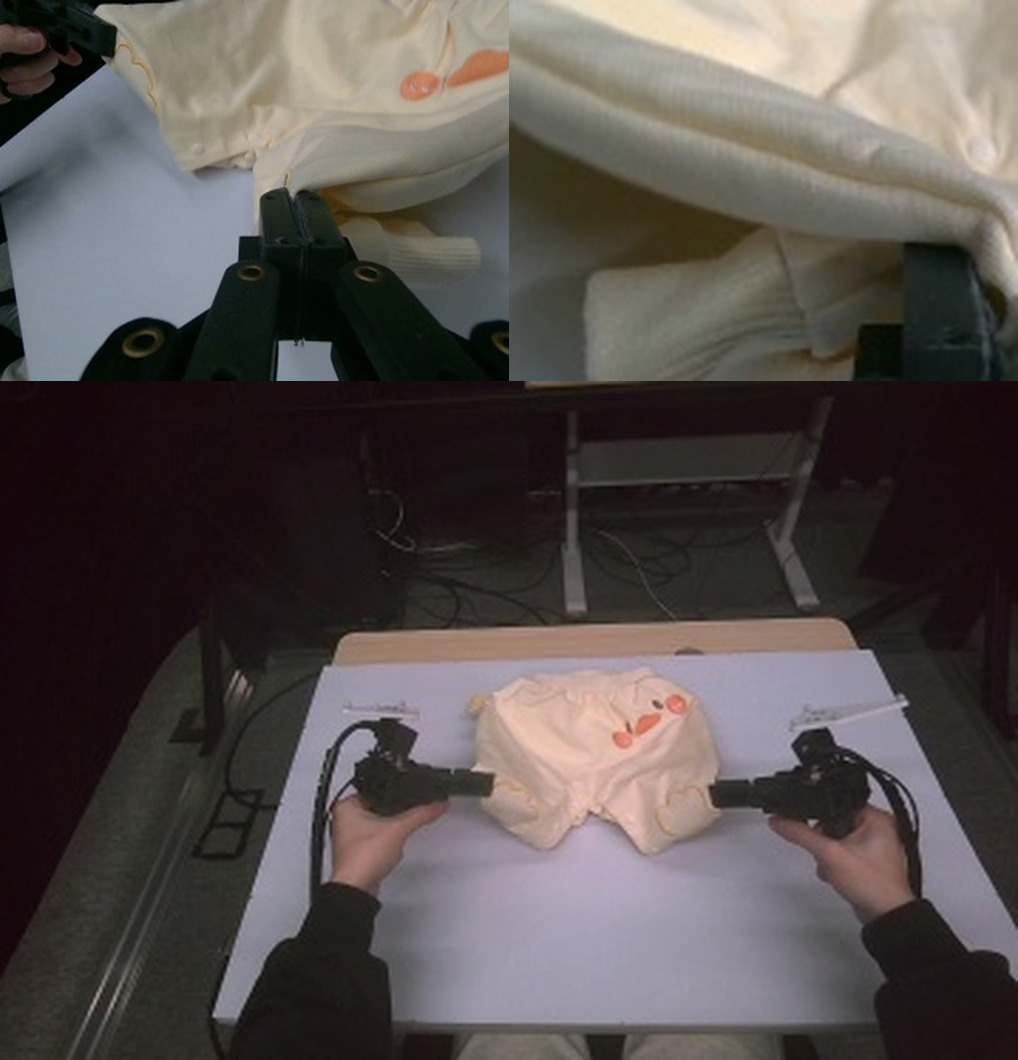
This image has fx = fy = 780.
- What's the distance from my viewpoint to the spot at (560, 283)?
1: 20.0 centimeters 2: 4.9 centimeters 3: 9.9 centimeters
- 1
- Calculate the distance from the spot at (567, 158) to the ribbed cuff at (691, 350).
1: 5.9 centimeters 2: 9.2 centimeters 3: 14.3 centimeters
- 2
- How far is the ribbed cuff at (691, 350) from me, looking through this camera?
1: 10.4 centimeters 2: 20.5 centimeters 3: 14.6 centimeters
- 3
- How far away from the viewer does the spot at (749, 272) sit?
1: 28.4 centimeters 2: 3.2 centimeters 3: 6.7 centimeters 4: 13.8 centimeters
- 4
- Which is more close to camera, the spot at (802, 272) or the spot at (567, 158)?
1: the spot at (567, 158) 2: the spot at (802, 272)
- 2
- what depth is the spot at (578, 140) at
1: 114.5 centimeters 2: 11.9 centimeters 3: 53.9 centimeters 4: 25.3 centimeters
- 2
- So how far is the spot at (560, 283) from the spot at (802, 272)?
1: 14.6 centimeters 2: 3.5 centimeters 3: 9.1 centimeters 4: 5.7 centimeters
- 3
